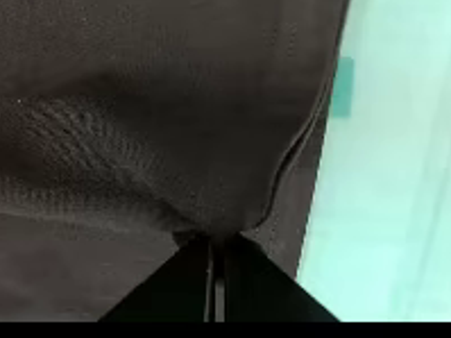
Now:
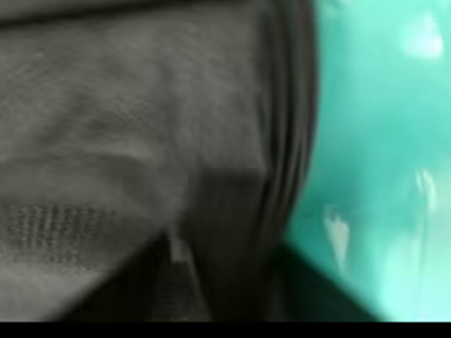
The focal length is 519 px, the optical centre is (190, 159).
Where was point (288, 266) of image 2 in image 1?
on the gripper
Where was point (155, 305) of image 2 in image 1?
on the gripper
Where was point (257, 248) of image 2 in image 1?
moved
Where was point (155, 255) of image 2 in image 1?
on the gripper
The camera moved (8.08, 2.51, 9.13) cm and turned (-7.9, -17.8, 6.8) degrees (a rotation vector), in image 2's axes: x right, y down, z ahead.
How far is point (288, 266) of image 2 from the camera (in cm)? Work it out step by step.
Match in image 1: it moves with the camera, so can't triangulate
Depth by eye ≈ 13.2 cm
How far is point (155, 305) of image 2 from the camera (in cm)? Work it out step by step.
Match in image 1: it moves with the camera, so can't triangulate
Depth by eye ≈ 12.1 cm
